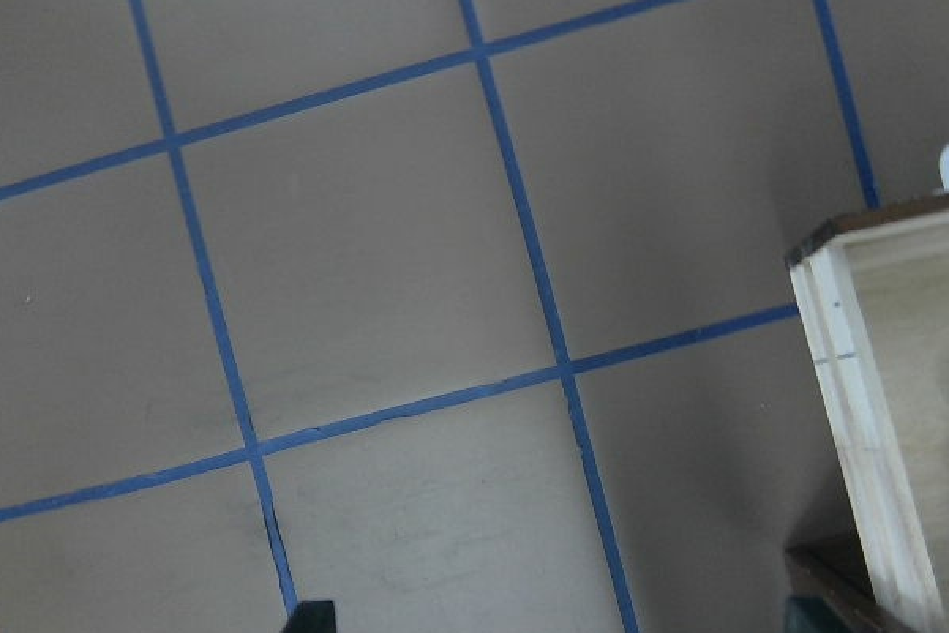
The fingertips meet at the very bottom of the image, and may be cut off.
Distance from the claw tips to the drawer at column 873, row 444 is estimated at 27.7 cm.
